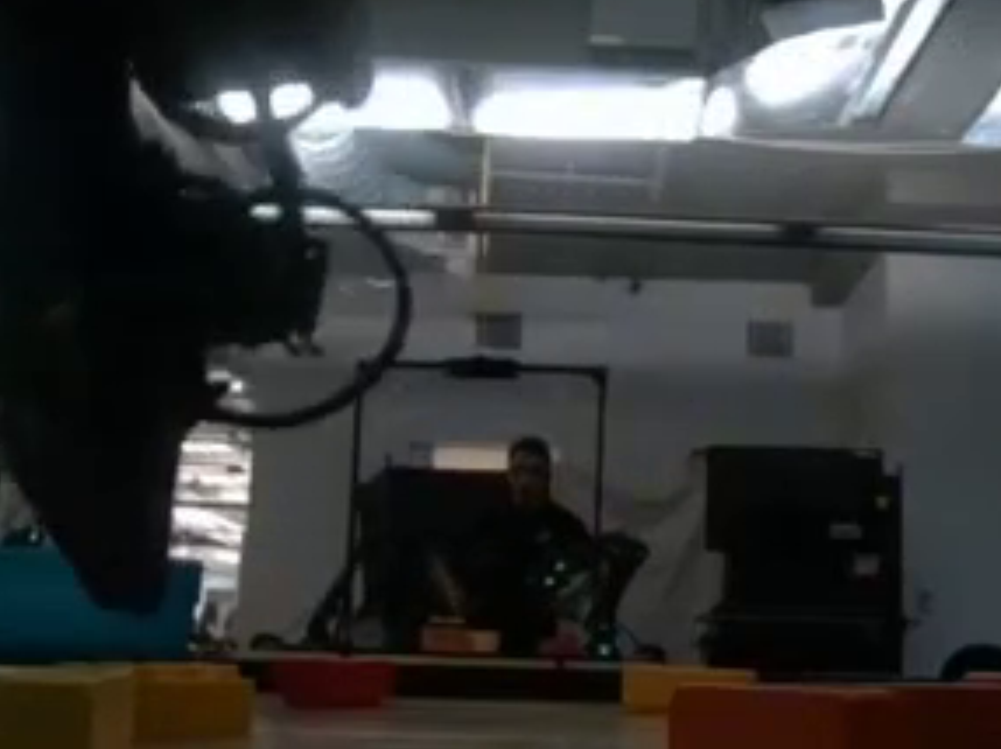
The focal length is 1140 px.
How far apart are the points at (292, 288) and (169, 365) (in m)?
0.063
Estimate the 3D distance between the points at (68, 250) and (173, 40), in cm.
6.9
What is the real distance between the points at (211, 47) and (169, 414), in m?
0.109
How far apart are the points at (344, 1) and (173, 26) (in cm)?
5.1
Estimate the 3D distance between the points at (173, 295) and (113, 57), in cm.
10.9
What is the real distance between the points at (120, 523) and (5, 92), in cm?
12.9
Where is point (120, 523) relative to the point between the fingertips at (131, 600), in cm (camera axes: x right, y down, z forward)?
0.7, -2.6, -2.7
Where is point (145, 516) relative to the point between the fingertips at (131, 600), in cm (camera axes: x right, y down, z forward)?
1.3, -2.8, -2.3
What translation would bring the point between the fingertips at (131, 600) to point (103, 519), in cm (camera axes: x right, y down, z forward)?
0.4, -2.7, -3.1
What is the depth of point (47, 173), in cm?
33.6
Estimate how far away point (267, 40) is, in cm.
33.3
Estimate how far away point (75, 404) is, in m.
0.321
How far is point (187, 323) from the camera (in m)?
0.296
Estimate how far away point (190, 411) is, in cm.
35.4
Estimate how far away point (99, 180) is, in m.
0.344
